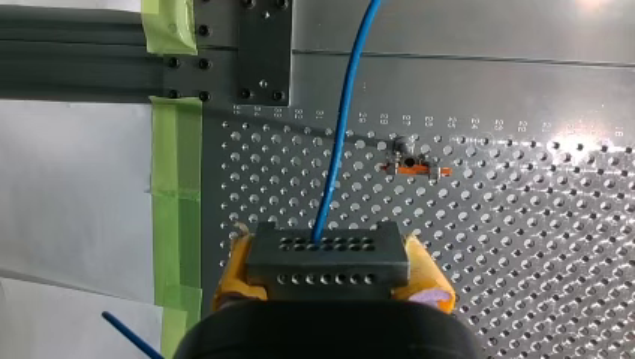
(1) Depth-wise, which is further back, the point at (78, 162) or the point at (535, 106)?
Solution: the point at (78, 162)
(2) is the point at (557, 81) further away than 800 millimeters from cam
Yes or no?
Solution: no
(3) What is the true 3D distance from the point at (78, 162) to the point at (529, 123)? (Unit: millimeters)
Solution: about 435 millimeters
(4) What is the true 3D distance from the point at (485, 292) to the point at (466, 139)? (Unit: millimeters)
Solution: about 146 millimeters
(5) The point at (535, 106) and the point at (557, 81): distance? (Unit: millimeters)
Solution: about 27 millimeters
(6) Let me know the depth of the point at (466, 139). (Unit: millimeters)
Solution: about 407 millimeters
